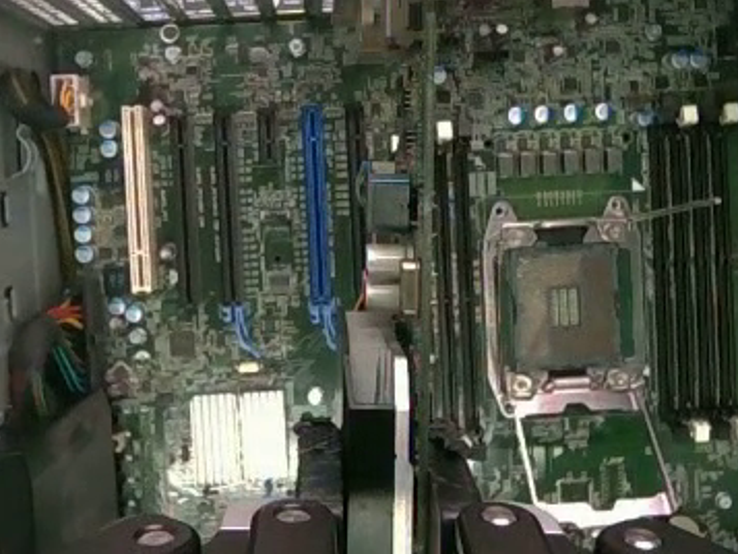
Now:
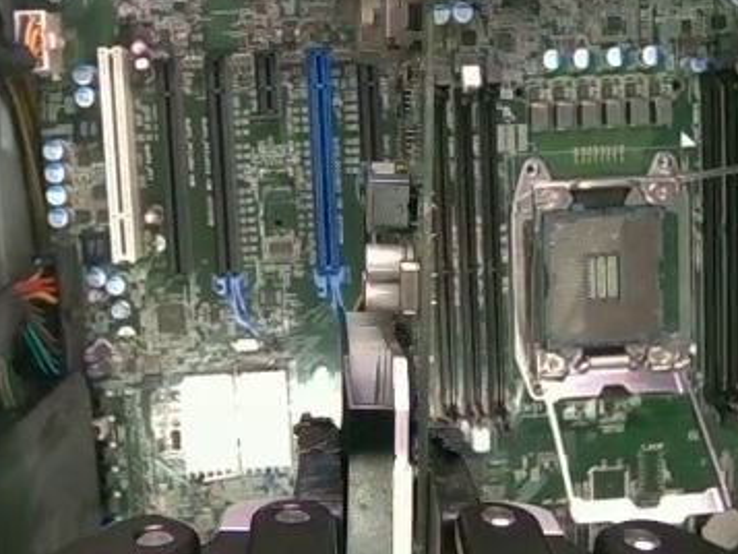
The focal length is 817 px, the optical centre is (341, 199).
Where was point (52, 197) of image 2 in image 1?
[79, 235]
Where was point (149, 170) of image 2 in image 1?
[164, 212]
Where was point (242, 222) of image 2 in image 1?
[246, 258]
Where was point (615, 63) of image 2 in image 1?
[571, 118]
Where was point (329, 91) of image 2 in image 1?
[322, 144]
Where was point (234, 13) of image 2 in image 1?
[239, 76]
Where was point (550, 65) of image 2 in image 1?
[515, 120]
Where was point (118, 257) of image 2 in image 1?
[137, 288]
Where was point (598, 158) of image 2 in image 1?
[558, 201]
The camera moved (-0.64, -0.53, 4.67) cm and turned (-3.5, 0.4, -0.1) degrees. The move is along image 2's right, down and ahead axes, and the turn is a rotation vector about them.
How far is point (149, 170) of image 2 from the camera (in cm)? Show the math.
Match in image 1: (164, 212)
Lens distortion: small
Corrected for the turn = (164, 212) rotated by (3.5, -0.4, 0.1) degrees = (158, 162)
Shift in x = 158 − 149 = 9 px, too small to triangulate
Depth ≈ 33.4 cm
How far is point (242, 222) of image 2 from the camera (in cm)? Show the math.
Match in image 1: (246, 258)
Lens distortion: small
Corrected for the turn = (246, 258) rotated by (3.5, -0.4, 0.1) degrees = (240, 208)
Shift in y = 208 − 222 = -14 px
Pixels from centre = 208 − 199 = 9 px
Depth = (focal length × move down − pixels from centre × move ahead) / shift = (817 × (-0.53) − 9 × 4.67) / (-14) = (-433.01 − 42.03) / (-14) = -475.04 / (-14) = 33.9 cm
